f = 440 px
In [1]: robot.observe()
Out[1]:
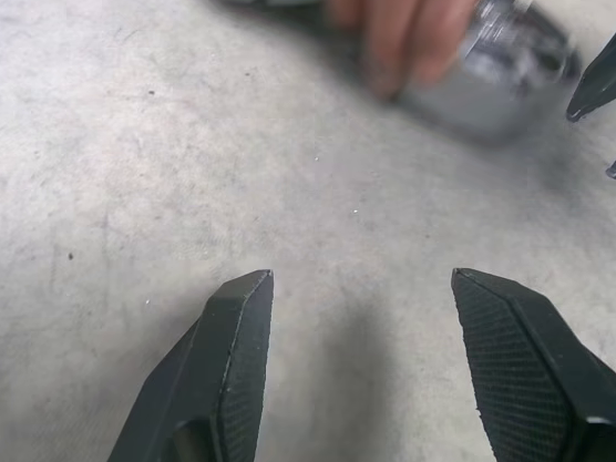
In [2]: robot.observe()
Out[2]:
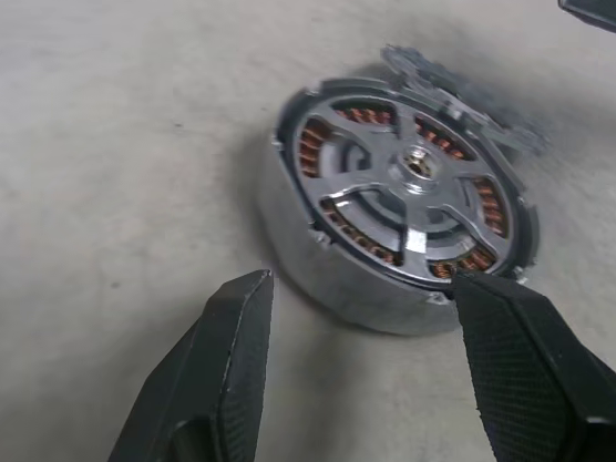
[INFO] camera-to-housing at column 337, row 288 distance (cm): 10.5
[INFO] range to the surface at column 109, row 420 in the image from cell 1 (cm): 7.0
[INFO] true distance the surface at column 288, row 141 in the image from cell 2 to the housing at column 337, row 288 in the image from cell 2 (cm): 4.2
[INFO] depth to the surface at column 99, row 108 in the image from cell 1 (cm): 12.2
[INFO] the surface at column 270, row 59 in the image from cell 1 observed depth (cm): 14.6
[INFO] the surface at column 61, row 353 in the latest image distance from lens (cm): 8.5
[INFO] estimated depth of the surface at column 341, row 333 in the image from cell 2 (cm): 10.9
